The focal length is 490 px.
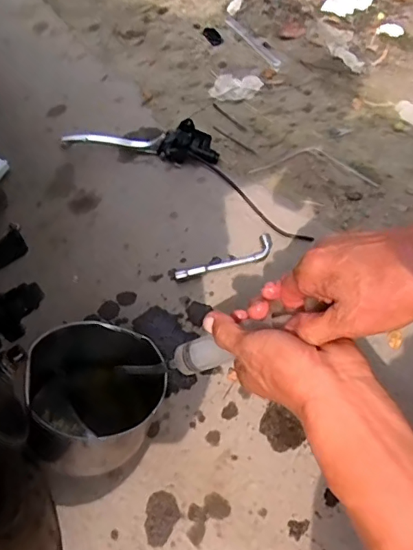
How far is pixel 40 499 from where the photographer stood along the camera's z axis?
424 mm

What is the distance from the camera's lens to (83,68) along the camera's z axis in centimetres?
84.3

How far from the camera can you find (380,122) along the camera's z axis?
2.506 ft

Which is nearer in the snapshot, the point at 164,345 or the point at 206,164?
the point at 164,345

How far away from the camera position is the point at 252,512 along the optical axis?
511 millimetres

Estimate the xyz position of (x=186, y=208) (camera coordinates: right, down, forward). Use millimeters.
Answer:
(-29, -94, 699)

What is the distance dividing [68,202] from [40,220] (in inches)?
1.99

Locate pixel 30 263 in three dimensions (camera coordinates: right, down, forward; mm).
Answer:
(-231, -16, 653)

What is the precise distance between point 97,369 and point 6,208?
0.303 meters

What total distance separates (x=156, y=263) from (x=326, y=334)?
0.352m

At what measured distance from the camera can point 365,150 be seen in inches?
29.11

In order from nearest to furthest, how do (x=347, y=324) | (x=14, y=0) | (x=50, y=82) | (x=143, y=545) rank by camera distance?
(x=347, y=324) → (x=143, y=545) → (x=50, y=82) → (x=14, y=0)

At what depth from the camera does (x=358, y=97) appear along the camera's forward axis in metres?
0.783

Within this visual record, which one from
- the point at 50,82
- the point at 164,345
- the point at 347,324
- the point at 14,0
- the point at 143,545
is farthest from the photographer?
the point at 14,0

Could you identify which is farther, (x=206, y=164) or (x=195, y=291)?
(x=206, y=164)

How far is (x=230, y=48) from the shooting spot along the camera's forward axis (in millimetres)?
853

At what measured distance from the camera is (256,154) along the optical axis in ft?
2.486

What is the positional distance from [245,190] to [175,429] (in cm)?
34.2

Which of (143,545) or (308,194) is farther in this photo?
(308,194)

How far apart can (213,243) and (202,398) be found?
0.211m

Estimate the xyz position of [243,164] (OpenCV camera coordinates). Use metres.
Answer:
(0.055, -0.168, 0.747)

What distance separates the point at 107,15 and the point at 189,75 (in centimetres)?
22.7

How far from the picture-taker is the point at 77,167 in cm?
74.3
